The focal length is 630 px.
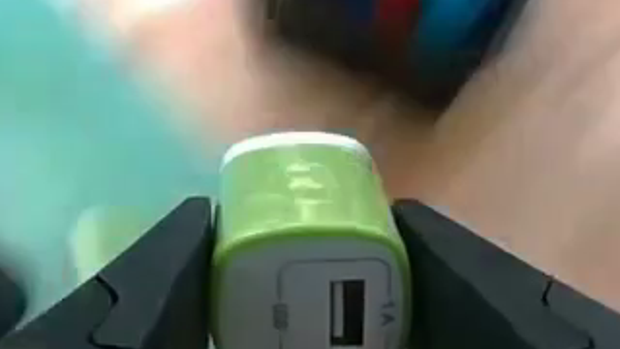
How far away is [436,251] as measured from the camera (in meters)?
0.085

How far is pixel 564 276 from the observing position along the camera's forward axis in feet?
0.809

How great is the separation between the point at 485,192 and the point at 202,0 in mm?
184

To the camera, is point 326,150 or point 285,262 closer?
point 285,262

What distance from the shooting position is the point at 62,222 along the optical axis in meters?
0.229

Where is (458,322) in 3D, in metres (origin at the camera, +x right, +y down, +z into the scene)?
(0.017, 0.017, 0.077)

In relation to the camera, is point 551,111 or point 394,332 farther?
point 551,111

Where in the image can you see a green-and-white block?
(305, 264)

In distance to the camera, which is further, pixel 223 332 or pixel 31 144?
pixel 31 144

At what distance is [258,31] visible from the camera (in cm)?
32.9

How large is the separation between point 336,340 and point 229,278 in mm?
17

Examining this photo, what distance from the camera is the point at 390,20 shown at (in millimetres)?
282

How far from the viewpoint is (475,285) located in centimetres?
7.5

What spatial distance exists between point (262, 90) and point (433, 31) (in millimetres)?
82

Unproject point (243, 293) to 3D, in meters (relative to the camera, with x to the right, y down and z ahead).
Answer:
(-0.009, 0.016, 0.085)

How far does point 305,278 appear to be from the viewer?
85 mm

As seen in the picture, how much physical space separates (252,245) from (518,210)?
203 mm

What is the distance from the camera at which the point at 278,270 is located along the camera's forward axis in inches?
3.34
